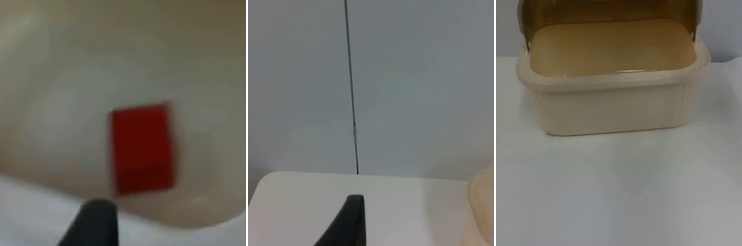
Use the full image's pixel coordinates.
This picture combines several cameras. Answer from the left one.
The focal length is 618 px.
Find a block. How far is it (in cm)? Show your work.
Position in the image: (142, 148)
Endpoints: (135, 107), (146, 190)
Apparent span = √((146 - 135)² + (190 - 107)²) = 84 px
Actual span ≈ 6.9 cm
Depth = focal length × actual span / apparent span = 618 × 6.9 / 84 = 50.8 cm
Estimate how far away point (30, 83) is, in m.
0.591
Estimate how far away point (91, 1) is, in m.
0.561
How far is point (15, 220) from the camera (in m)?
0.391
